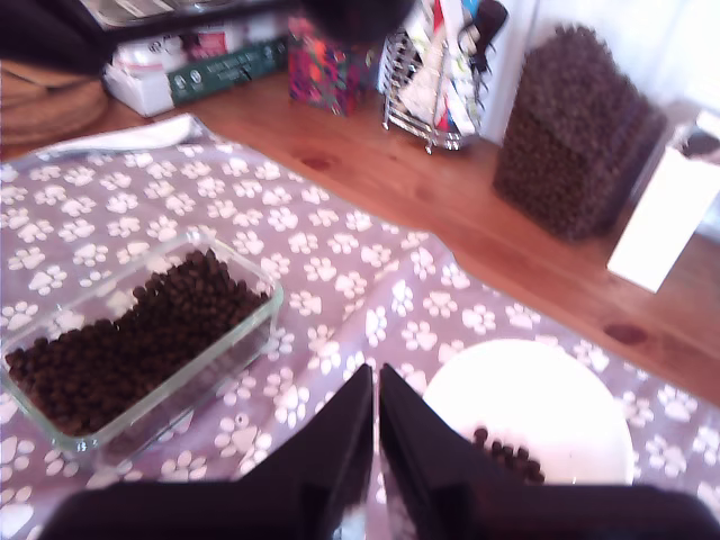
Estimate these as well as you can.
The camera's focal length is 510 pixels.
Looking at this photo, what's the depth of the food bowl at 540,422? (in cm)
35.0 cm.
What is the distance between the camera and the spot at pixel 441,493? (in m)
0.066 m.
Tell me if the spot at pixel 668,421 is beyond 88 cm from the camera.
No.
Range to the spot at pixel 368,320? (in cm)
44.8 cm.
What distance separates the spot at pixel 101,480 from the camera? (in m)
0.346 m.
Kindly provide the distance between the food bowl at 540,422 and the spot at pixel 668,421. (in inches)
5.7 in.
